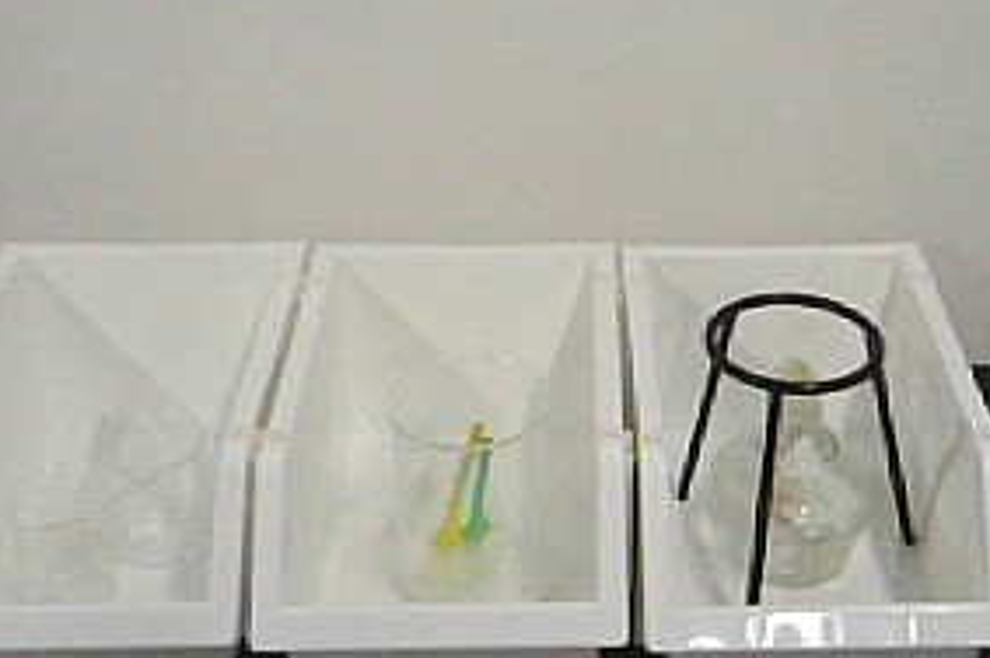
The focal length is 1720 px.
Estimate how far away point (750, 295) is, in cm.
88.3
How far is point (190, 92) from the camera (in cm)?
91.6
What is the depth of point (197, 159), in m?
0.930
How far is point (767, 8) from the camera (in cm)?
90.1
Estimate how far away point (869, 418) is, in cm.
91.0
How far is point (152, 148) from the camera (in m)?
0.924
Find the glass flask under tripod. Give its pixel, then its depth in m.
(795, 516), 0.820 m
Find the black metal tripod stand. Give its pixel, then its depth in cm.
(722, 327), 88.8 cm
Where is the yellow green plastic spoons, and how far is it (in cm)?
(470, 519), 81.8 cm
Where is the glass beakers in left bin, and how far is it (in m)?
(71, 516), 0.853 m
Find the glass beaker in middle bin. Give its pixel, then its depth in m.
(463, 502), 0.833 m
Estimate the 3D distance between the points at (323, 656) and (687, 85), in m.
0.361
